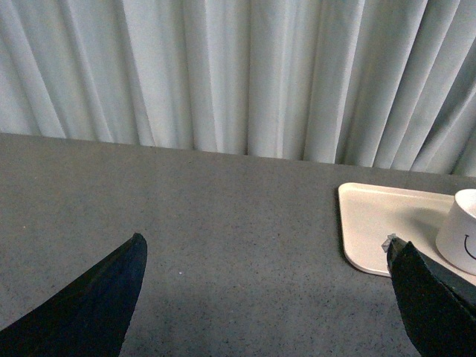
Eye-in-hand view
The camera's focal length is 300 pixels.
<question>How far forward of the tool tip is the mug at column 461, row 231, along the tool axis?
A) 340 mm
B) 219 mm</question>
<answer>B) 219 mm</answer>
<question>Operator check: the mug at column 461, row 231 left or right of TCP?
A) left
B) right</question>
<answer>B) right</answer>
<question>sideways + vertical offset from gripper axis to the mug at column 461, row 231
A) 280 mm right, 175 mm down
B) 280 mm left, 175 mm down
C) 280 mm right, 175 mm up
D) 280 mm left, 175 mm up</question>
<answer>A) 280 mm right, 175 mm down</answer>
